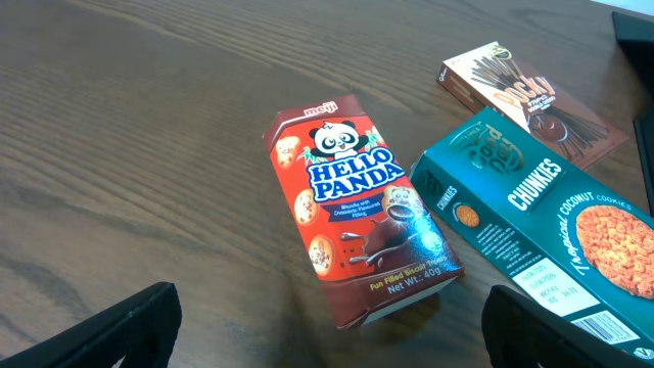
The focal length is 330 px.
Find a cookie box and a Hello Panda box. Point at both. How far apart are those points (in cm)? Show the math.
Cookie box: pixel (557, 230), depth ≈ 19.0 cm
Hello Panda box: pixel (382, 257), depth ≈ 17.2 cm
Gap in the image plane ≈ 10.5 cm
Depth gap = 19.0 − 17.2 = 1.8 cm
Distance = √(gap in the image plane² + depth gap²) = √(10.5² + 1.8²) = 10.7 cm
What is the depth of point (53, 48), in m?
0.30
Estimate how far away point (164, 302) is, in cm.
8.9
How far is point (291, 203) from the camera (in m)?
0.20
